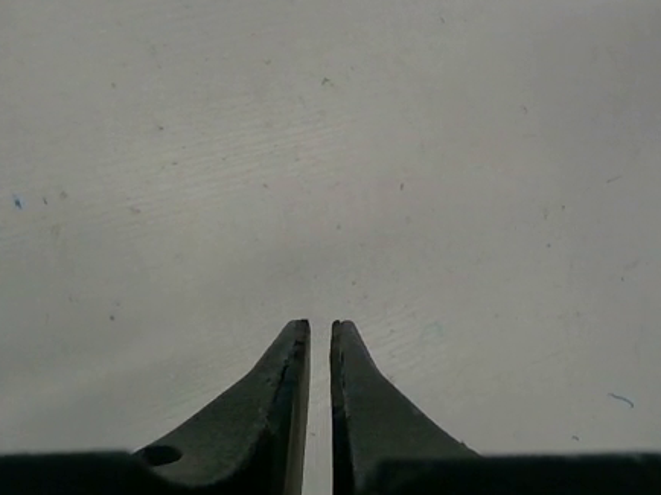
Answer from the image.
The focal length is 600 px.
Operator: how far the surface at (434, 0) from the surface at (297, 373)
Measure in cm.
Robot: 29.1 cm
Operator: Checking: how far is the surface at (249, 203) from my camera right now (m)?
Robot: 0.295 m
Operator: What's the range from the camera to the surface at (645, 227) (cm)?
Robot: 39.5 cm
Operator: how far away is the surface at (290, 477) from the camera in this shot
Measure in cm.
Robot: 9.5 cm
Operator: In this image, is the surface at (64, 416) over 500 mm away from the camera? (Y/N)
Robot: N
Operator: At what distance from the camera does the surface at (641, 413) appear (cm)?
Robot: 38.8 cm
